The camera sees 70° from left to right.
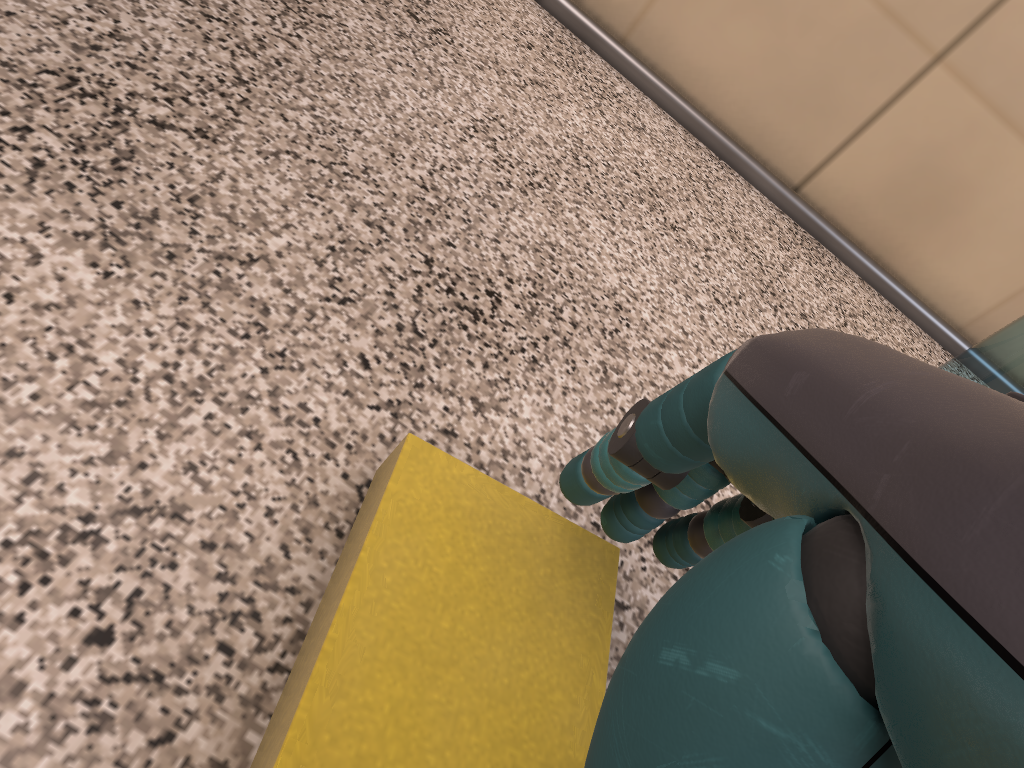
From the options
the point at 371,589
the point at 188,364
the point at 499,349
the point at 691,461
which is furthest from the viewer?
the point at 499,349

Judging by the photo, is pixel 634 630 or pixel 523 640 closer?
pixel 523 640

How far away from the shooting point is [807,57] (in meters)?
0.512

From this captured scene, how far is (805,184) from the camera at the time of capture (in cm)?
56.4

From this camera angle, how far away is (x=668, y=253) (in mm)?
426

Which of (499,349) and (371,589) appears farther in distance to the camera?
(499,349)

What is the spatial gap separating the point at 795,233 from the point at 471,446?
0.401 m

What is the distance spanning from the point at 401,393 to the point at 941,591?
21.1 centimetres

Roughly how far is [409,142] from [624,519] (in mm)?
226

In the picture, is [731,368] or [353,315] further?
[353,315]

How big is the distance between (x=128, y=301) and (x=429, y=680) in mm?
144

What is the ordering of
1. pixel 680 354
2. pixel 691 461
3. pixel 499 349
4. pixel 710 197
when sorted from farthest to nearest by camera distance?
1. pixel 710 197
2. pixel 680 354
3. pixel 499 349
4. pixel 691 461

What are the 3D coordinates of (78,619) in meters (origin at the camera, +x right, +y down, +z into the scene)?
(-0.100, 0.054, 0.168)

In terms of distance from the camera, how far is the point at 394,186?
32.2cm

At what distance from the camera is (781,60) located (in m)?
0.518

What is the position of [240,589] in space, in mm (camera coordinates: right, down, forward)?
(-71, 54, 191)

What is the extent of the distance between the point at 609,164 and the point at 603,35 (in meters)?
0.149

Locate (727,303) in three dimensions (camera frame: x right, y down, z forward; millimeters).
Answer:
(128, -48, 431)

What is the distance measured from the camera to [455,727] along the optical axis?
0.573 ft

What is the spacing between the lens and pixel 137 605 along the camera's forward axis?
17.6 cm

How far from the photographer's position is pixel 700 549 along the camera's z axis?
0.193m

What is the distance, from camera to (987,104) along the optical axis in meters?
0.494

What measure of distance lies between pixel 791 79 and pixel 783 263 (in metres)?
0.136
